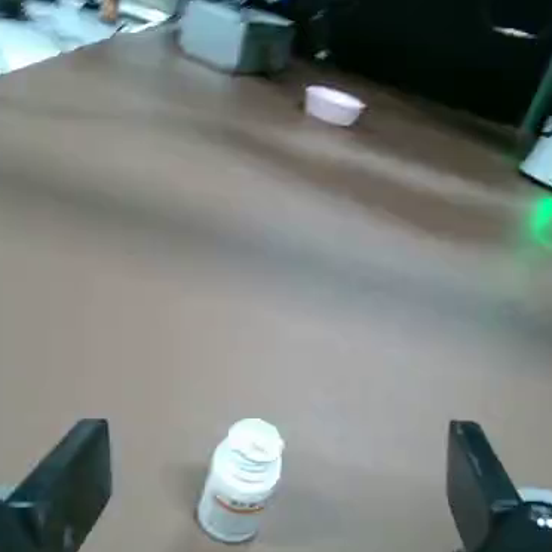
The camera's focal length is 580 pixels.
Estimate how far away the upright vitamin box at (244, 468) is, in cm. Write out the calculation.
Real span ≈ 6.2 cm
Edges: (221, 540), (261, 420)
Span in the image = √((261 - 221)² + (540 - 420)²) = 126 px
Distance = focal length × real span / span in the image = 580 × 6.2 / 126 = 28.5 cm
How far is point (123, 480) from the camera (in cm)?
29.9
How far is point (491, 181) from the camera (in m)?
1.109
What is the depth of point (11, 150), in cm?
59.9
